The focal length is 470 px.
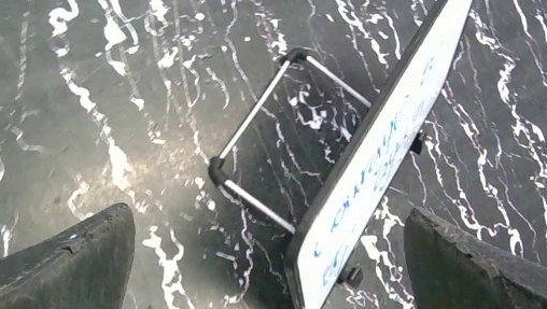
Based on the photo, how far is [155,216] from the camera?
376 mm

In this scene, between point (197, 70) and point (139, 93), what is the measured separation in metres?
0.057

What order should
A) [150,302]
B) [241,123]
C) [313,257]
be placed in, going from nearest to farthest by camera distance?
1. [313,257]
2. [150,302]
3. [241,123]

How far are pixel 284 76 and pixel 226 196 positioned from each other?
0.433 ft

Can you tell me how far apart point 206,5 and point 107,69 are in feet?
0.370

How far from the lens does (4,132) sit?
342mm

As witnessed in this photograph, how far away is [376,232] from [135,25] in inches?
11.71

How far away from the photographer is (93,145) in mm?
367

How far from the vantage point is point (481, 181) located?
53.7 centimetres

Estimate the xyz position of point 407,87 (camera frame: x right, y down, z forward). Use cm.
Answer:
(8.5, -4.2, 29.5)

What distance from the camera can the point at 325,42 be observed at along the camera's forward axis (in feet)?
1.584

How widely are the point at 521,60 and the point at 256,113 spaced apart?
398 mm

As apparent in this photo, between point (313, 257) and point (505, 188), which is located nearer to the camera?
point (313, 257)

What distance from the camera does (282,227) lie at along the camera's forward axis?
42.1cm

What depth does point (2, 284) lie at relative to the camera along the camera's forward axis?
0.080 m

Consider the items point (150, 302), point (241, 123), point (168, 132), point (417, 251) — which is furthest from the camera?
point (241, 123)

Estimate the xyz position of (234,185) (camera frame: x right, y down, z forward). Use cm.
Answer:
(-3.4, 2.7, 40.4)

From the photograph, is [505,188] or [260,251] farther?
[505,188]

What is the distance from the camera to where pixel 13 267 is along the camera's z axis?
0.295ft

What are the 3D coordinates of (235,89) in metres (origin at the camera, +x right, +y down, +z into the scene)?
(-0.035, -0.059, 0.428)

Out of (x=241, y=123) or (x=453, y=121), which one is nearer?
(x=241, y=123)

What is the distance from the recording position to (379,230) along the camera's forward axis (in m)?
0.465

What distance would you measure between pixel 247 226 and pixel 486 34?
0.409 meters
